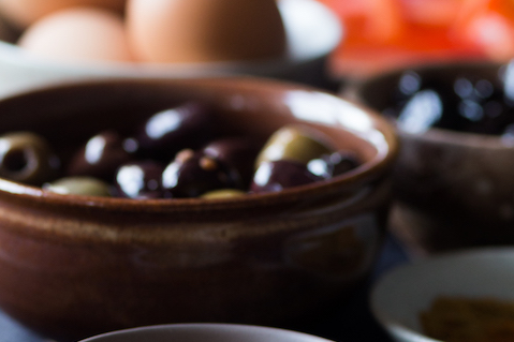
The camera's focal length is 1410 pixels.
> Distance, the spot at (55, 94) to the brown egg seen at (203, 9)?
Straight line: 7.0 cm.
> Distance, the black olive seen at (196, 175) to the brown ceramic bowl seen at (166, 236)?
Straight line: 2.8 cm.
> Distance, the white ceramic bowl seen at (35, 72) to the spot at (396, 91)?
Straight line: 11.3 cm.
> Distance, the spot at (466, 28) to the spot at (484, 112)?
Straight line: 21.9 cm.
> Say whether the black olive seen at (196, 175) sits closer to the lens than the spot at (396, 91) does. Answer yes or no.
yes
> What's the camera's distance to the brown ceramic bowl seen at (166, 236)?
It's 32.9 cm away.
